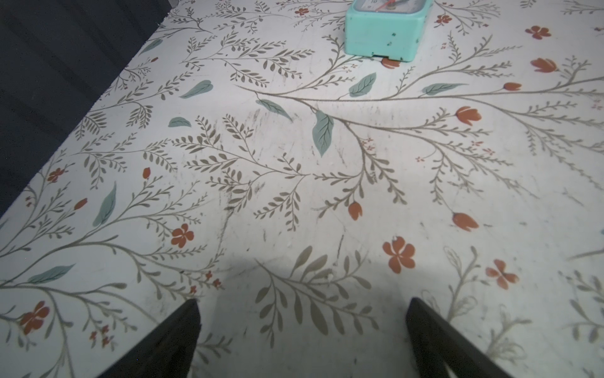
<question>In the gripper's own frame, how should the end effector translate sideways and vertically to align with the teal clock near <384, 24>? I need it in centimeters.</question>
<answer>right by 6 cm, up by 12 cm</answer>
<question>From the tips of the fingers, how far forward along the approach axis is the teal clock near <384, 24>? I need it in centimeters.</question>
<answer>~13 cm</answer>
